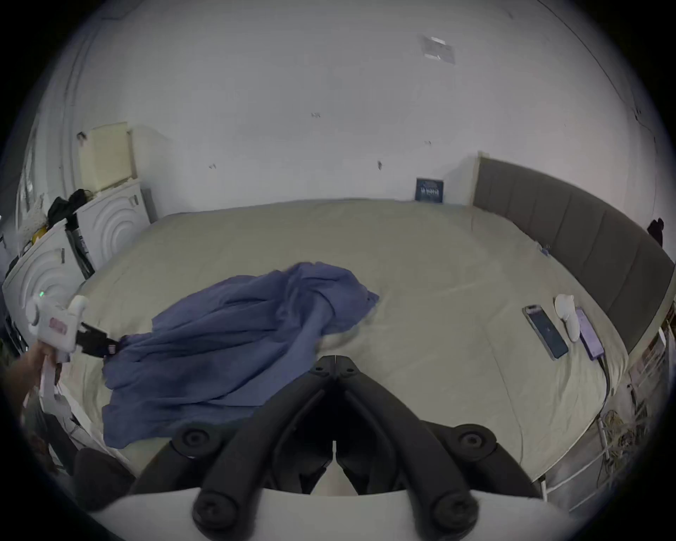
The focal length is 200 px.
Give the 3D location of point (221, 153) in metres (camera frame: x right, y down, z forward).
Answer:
(-0.673, -0.679, 0.896)

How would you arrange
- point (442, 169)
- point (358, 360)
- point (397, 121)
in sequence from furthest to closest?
point (442, 169) → point (397, 121) → point (358, 360)

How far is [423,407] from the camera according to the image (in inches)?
8.08

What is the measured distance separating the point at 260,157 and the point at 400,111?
793 mm

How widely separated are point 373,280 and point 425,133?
97.6 centimetres

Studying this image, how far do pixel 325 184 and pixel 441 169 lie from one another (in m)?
0.678

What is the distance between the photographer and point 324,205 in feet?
2.980

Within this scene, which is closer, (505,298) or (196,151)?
(505,298)

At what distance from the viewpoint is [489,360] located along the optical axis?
240mm

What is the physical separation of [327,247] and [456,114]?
1098 millimetres

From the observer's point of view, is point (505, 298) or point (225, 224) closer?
point (505, 298)

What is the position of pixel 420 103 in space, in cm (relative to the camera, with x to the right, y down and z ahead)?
(43.8, -89.5, 75.9)

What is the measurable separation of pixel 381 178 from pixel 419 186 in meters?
0.228

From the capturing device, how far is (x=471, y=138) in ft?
2.729

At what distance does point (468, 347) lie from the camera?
26.7 cm

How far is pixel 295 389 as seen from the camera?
0.073m

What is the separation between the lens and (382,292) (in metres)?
0.382

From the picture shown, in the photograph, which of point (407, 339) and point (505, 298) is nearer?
point (407, 339)

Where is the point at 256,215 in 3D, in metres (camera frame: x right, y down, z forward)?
(-0.364, -0.247, 0.830)

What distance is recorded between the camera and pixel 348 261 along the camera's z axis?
476mm

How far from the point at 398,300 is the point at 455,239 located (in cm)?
36.8

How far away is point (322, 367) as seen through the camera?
0.301ft

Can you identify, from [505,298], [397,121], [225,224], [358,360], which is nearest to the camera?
[358,360]
